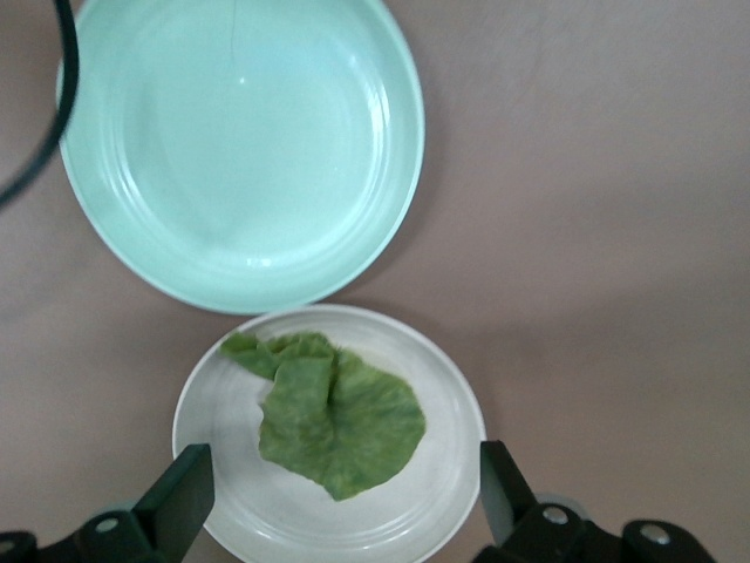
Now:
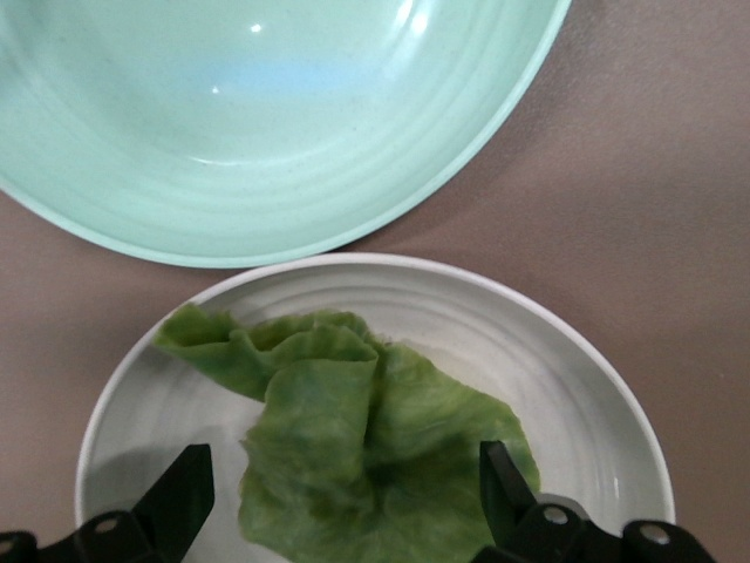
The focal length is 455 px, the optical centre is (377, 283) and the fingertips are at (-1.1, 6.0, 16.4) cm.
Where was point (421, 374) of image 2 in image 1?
[356, 364]
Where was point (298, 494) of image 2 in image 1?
[292, 430]
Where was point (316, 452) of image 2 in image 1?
[302, 406]
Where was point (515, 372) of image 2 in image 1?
[407, 361]
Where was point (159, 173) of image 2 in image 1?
[215, 261]
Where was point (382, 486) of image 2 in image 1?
[338, 424]
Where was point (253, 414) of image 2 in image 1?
[268, 387]
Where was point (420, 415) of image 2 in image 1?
[356, 385]
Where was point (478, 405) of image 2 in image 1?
[387, 380]
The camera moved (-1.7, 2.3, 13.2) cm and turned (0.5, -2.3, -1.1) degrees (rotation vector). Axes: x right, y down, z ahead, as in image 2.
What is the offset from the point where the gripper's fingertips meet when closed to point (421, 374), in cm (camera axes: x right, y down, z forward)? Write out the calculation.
In image 1: (356, 364)
Lens distortion: small
Without the rotation = (356, 364) rotated by (-0.5, 2.3, 1.1) degrees = (373, 368)
Parallax in x = 373 − 421 = -48 px
Pixels from centre = 373 − 377 = -4 px
Depth = (focal length × move right − pixels from centre × move ahead) ÷ parallax = (455 × (-1.7) − (-4) × 13.2) ÷ (-48) = (-773.5 − (-52.8)) ÷ (-48) = -720.7 ÷ (-48) = 15.0 cm
Right of the camera = (x − centre x) × depth ÷ focal length = (421 − 377) × 15.0 ÷ 455 = 1.5 cm
Down from the camera = (y − centre y) × depth ÷ focal length = (374 − 283) × 15.0 ÷ 455 = 3.0 cm
Offset = (right, down, depth) − fingertips = (1.5, 3.0, 15.0) − (-1.1, 6.0, 16.4) = (2.6, -3.0, -1.4) cm
Between the fingers? no
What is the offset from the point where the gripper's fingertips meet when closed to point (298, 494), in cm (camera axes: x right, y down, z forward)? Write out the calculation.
In image 1: (292, 430)
Lens distortion: small
Without the rotation = (292, 430) rotated by (-0.5, 2.3, 1.1) degrees = (308, 432)
Parallax in y = 432 − 494 = -62 px
Pixels from centre = 432 − 283 = 149 px
Depth = (focal length × move down − pixels from centre × move ahead) ÷ parallax = (455 × 2.3 − 149 × 13.2) ÷ (-62) = (1046.5 − 1966.8) ÷ (-62) = -920.3 ÷ (-62) = 14.8 cm
Right of the camera = (x − centre x) × depth ÷ focal length = (298 − 377) × 14.8 ÷ 455 = -2.6 cm
Down from the camera = (y − centre y) × depth ÷ focal length = (494 − 283) × 14.8 ÷ 455 = 6.9 cm
Offset = (right, down, depth) − fingertips = (-2.6, 6.9, 14.8) − (-1.1, 6.0, 16.4) = (-1.5, 0.9, -1.6) cm
Between the fingers? yes
